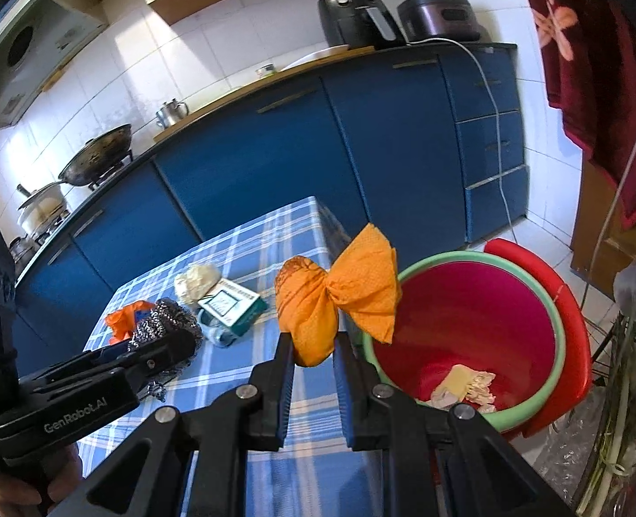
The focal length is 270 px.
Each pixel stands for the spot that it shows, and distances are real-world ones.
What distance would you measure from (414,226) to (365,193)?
0.226 metres

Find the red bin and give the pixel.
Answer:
(566, 318)

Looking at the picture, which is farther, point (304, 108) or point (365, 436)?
point (304, 108)

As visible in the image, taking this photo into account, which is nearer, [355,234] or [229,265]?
[229,265]

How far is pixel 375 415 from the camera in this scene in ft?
0.230

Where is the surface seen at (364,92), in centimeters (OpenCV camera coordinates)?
(12.3, -43.2, 59.9)

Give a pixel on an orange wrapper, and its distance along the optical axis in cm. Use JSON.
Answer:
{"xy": [332, 305], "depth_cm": 11.9}

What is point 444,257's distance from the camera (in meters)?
0.343

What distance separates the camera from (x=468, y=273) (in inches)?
13.33

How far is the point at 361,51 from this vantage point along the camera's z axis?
527 mm

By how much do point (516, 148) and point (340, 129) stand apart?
738mm

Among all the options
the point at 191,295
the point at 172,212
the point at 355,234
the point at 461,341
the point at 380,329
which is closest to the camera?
the point at 380,329

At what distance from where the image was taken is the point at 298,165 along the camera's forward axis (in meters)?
0.666

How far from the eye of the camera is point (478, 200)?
2.797 feet

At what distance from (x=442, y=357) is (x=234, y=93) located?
708 millimetres

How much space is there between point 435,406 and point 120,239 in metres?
0.865

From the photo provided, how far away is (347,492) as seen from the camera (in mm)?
125

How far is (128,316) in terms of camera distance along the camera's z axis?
0.284 m

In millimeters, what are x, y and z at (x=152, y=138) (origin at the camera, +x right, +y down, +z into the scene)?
(-705, -528, 917)
